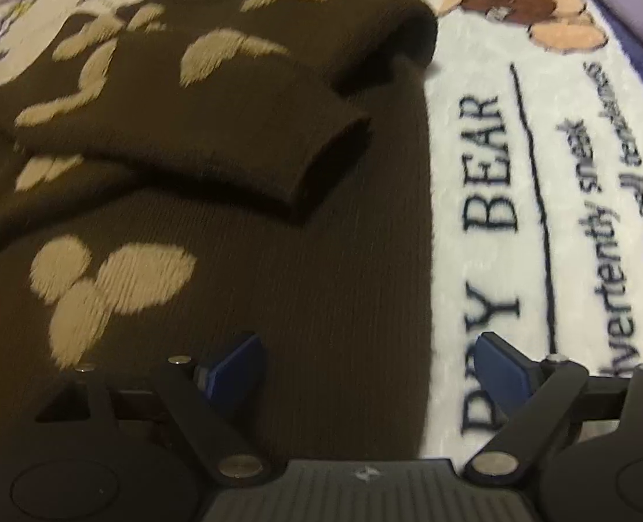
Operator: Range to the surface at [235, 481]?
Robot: about 55 millimeters
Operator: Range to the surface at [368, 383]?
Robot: about 138 millimeters
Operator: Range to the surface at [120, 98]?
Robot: about 240 millimeters
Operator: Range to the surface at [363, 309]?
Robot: about 153 millimeters
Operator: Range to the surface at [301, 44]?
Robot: about 230 millimeters
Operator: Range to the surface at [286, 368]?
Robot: about 146 millimeters
